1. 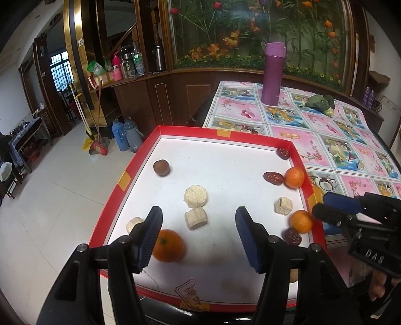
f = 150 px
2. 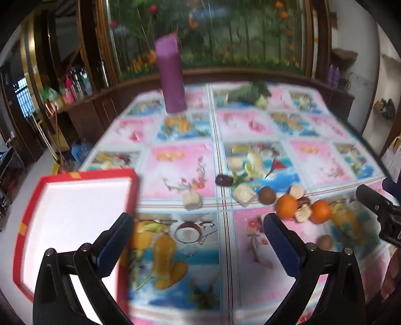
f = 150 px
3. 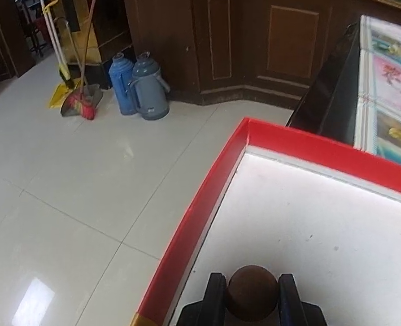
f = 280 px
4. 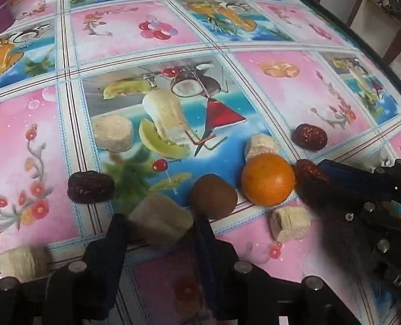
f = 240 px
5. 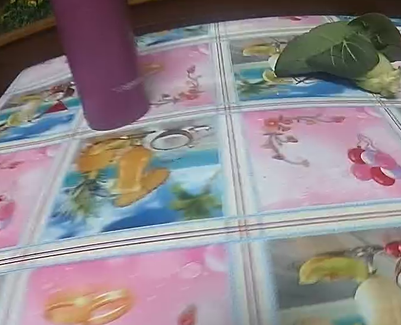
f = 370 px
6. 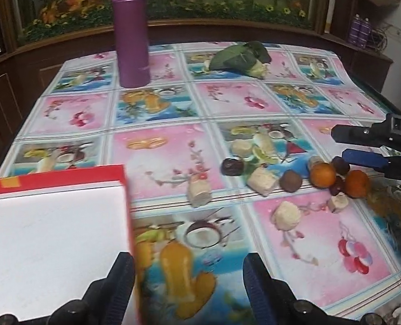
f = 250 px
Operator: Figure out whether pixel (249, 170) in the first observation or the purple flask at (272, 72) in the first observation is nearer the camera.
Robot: Pixel (249, 170) in the first observation
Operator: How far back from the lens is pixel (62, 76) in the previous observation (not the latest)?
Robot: 45.5 cm
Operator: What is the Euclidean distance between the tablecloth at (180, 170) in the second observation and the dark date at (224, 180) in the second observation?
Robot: 7.7 cm
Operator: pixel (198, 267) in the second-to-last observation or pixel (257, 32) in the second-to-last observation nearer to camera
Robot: Pixel (198, 267) in the second-to-last observation
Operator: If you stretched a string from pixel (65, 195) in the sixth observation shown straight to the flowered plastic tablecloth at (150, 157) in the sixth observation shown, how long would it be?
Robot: 11.1 cm
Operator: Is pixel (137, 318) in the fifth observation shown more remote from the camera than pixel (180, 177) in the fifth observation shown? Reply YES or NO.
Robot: NO
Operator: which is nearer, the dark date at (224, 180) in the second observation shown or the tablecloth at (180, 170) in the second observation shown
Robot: The dark date
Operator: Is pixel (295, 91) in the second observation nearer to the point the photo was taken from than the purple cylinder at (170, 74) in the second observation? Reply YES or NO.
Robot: NO
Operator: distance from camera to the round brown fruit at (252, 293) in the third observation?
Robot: 10.2 cm
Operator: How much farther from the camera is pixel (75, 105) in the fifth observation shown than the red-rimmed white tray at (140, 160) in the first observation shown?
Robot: 15.4 cm
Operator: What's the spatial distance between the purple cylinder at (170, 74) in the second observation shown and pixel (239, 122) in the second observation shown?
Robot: 21.2 cm
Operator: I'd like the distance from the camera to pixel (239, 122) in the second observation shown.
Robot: 34.7 cm
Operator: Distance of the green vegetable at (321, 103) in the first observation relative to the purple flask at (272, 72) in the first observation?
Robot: 24.3 cm
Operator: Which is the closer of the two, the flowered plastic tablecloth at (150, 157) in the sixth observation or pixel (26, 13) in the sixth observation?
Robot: The flowered plastic tablecloth at (150, 157) in the sixth observation
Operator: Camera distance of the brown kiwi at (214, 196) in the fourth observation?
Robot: 12.6 cm
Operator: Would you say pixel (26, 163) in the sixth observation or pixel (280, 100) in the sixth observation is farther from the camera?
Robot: Pixel (280, 100) in the sixth observation
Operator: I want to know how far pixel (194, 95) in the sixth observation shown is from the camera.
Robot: 43.6 cm
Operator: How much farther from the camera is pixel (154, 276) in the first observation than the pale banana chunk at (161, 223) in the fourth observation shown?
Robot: 2.2 cm
